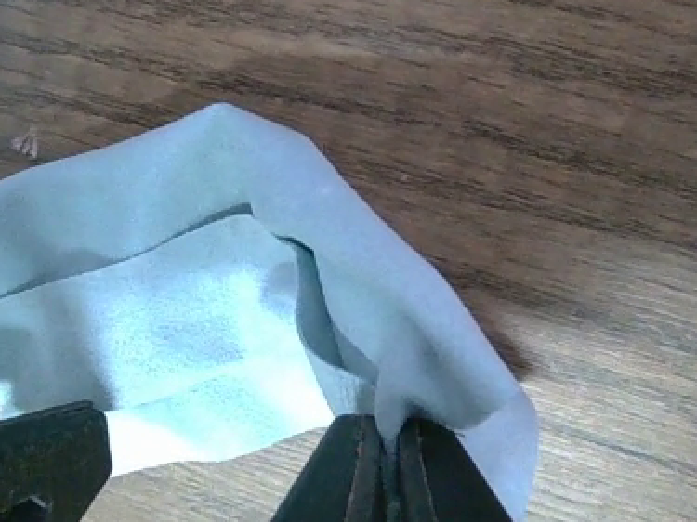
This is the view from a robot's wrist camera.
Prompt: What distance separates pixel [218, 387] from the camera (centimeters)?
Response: 13.5cm

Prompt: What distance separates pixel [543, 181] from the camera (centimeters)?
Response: 11.1cm

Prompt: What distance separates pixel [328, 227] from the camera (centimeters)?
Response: 11.6cm

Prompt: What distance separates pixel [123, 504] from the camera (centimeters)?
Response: 15.6cm

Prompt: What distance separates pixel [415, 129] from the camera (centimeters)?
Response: 11.3cm

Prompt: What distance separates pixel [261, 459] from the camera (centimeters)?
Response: 14.3cm

